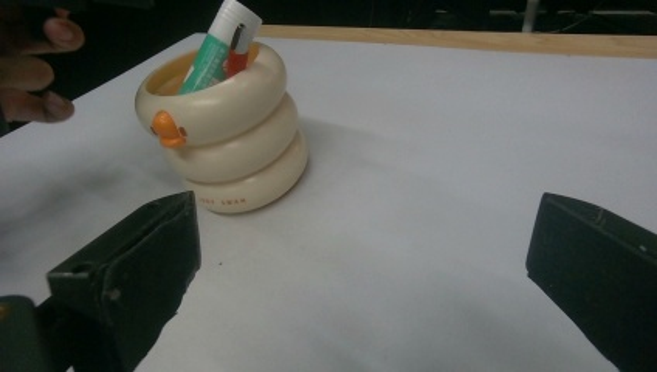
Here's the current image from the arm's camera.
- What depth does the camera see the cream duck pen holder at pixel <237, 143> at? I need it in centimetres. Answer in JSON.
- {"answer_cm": 21.2}
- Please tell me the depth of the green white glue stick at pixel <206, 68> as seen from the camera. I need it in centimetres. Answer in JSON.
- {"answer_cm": 19.9}
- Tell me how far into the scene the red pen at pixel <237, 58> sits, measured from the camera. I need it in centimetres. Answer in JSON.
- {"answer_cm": 19.7}
